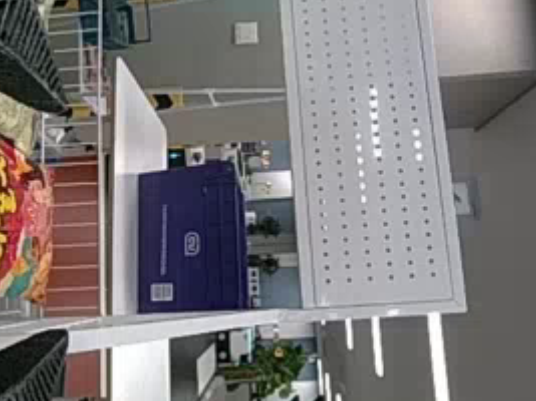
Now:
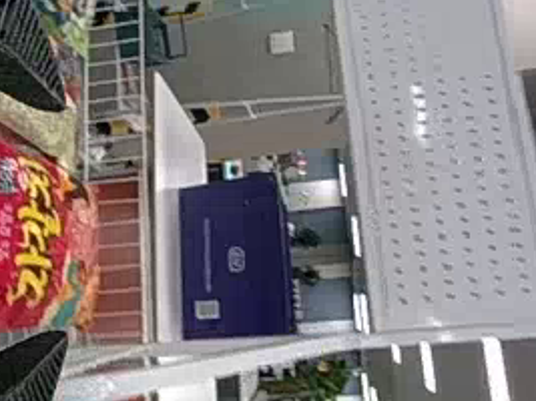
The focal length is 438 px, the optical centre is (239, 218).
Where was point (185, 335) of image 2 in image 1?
[139, 312]
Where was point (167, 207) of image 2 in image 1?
[126, 192]
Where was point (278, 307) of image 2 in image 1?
[232, 292]
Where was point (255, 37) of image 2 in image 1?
[221, 26]
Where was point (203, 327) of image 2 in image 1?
[157, 308]
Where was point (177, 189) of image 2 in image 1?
[137, 174]
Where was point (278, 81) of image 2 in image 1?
[241, 71]
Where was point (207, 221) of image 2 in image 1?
[165, 206]
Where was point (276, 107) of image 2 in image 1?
[238, 96]
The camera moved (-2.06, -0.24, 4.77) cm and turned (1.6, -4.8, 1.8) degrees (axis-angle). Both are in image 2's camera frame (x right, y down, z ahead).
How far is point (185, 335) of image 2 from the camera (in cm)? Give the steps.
Same point in image 1: (139, 312)
Lens distortion: small
Corrected for the turn = (139, 312) rotated by (-1.6, 4.8, -1.8) degrees = (180, 326)
Disparity in y = 326 - 335 = -9 px, too small to triangulate
Depth by eye ≈ 131.1 cm
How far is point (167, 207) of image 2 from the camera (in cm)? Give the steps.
Same point in image 1: (126, 192)
Lens distortion: small
Corrected for the turn = (126, 192) rotated by (-1.6, 4.8, -1.8) degrees = (164, 208)
Disparity in x = 164 - 167 = -3 px, too small to triangulate
Depth by eye ≈ 132.2 cm
